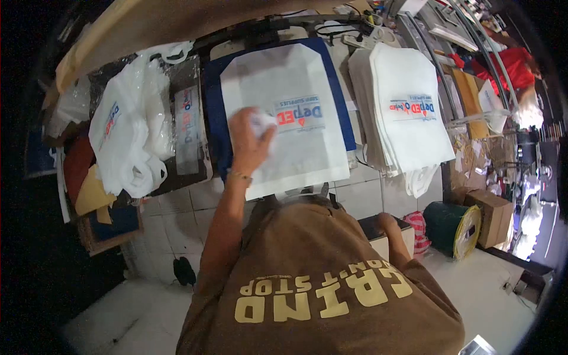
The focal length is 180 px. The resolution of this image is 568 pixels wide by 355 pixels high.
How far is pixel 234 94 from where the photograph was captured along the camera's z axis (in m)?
0.440

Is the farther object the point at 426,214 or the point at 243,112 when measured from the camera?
the point at 426,214

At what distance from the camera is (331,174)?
0.475m

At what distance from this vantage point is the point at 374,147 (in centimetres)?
54.4

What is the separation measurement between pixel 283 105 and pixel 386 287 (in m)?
0.456

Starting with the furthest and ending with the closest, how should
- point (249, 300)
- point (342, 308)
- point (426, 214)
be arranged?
point (426, 214)
point (249, 300)
point (342, 308)

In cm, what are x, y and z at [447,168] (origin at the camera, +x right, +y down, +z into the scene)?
(150.2, -9.4, 130.6)

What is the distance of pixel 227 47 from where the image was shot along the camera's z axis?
0.548 meters

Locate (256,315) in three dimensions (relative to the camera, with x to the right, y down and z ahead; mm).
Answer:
(-47, 172, 178)

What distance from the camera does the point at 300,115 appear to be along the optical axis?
458mm

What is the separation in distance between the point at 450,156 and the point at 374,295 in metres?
0.597

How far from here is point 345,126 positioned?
471mm

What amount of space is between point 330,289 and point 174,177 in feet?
2.066

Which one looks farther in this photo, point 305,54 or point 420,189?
point 420,189

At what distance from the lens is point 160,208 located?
48.44 inches

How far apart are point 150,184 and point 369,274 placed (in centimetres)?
61.2

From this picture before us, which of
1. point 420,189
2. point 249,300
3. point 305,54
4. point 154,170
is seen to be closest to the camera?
point 249,300

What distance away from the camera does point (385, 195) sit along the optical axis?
1368 mm

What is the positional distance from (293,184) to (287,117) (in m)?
0.176

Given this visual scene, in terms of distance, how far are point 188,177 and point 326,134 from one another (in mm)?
492

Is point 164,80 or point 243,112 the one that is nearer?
point 243,112

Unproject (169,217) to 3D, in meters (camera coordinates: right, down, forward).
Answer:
(-1.067, 0.333, 1.267)

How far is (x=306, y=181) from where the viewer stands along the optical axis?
0.477m
